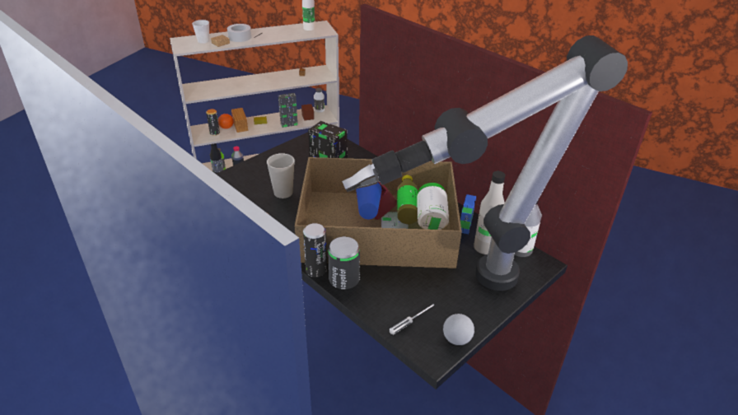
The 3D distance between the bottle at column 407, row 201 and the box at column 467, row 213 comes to 0.16 m.
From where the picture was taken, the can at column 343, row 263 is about 1.36 m away.
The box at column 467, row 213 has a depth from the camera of 1.55 m.
